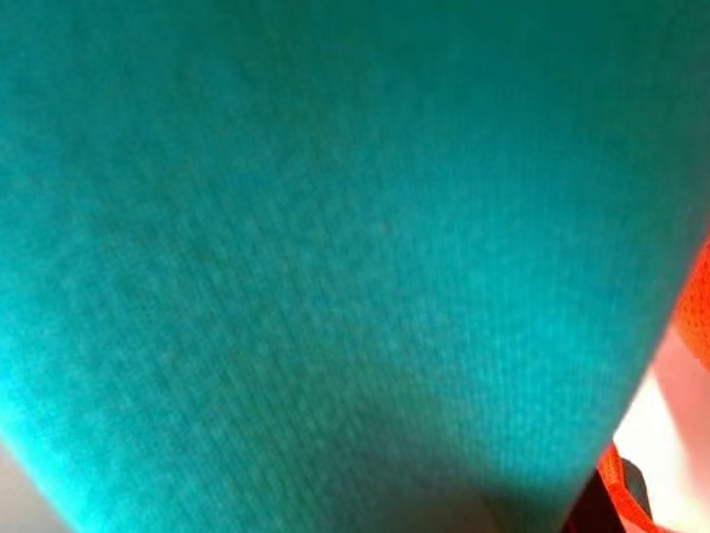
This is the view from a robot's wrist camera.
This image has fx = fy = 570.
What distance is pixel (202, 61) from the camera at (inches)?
Depth: 2 inches.

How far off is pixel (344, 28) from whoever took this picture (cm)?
Around 5 centimeters.

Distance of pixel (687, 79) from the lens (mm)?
That's 57 millimeters.

